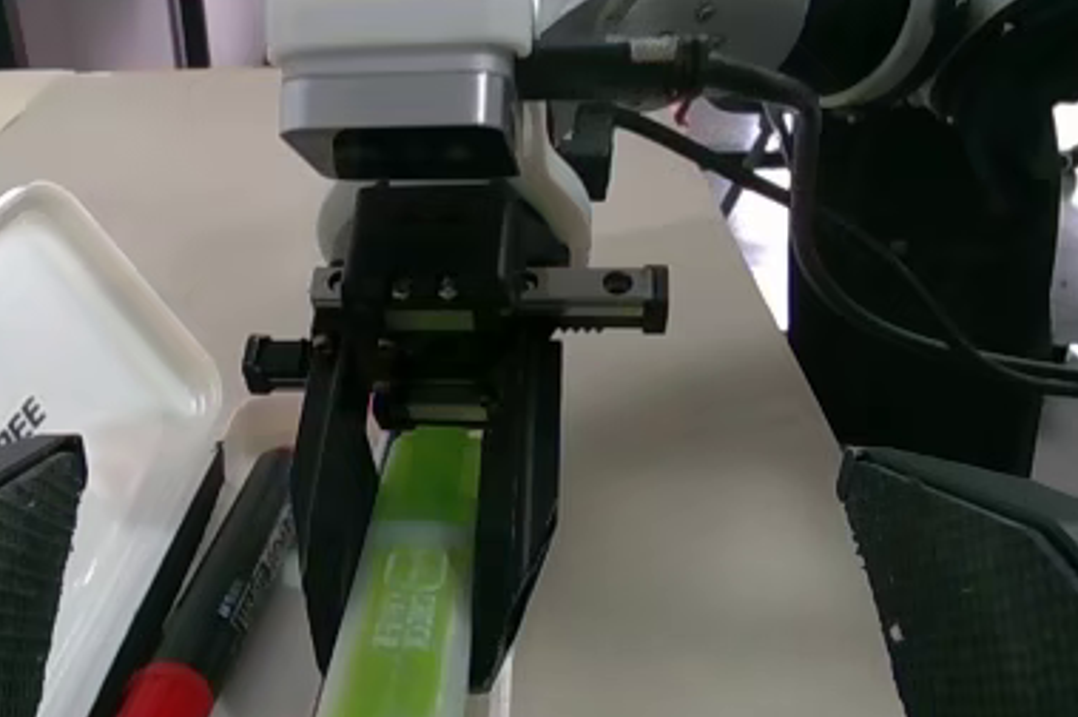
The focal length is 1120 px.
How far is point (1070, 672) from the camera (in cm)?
6.9
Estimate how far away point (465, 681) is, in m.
0.205
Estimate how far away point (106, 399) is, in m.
0.293
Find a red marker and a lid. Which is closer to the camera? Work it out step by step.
Red marker: pixel (172, 698), depth ≈ 24.7 cm
Lid: pixel (21, 328), depth ≈ 27.4 cm
Depths: 24.7 < 27.4
Answer: red marker
